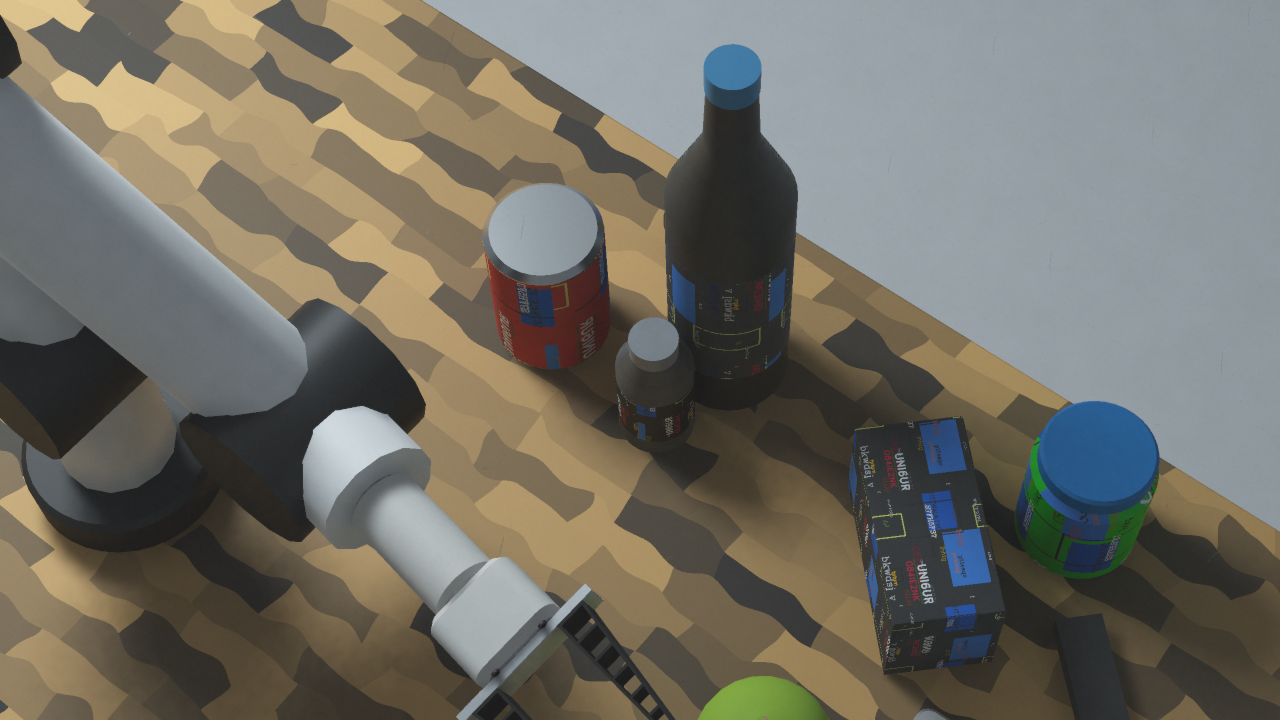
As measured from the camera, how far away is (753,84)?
109.4 cm

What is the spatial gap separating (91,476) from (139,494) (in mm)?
31

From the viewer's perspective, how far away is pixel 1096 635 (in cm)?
124.1

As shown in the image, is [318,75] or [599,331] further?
[318,75]

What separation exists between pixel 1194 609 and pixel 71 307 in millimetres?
670

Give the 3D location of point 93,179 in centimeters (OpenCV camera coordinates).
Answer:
(-27.6, -9.1, 107.0)

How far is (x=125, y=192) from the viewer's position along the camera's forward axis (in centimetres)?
108.6

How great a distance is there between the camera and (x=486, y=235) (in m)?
1.281

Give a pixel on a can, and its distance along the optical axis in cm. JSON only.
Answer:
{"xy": [548, 275], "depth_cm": 126.4}

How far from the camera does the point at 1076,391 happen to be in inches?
85.08

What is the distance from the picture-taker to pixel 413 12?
4.949 ft

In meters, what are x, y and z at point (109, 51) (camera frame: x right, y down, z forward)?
(-0.375, -0.218, 1.499)

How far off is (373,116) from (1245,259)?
112.9 cm

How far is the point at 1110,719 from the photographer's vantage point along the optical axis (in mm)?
1215

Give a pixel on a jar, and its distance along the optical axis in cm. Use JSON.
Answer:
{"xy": [1087, 489], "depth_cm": 119.3}

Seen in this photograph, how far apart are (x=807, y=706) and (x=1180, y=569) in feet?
0.866

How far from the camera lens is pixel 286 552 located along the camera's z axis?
4.261 ft

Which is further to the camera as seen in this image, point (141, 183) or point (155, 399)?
point (141, 183)

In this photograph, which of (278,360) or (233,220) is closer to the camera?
(278,360)
